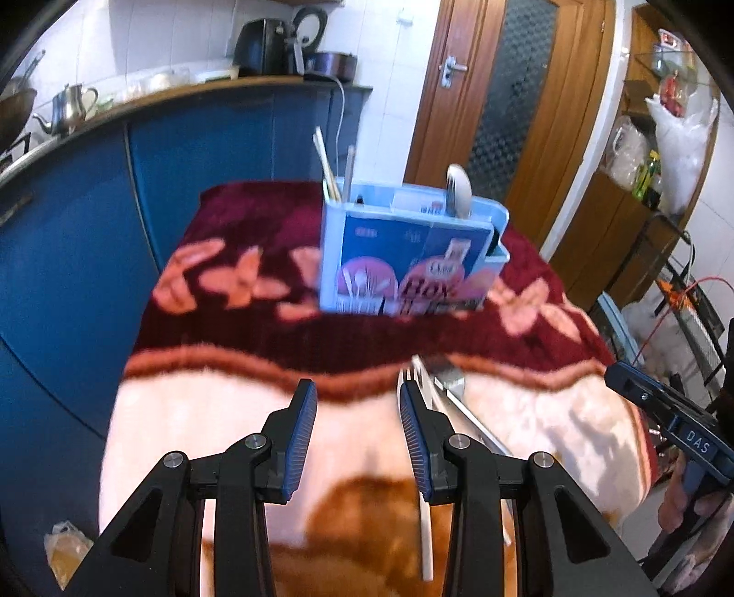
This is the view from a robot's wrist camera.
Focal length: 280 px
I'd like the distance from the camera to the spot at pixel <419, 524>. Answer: Roughly 148mm
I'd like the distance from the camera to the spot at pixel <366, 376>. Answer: Roughly 224mm
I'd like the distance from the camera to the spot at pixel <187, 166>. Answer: Roughly 473mm
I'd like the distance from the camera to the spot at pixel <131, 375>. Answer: Roughly 185mm
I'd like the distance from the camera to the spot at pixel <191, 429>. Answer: Roughly 170mm
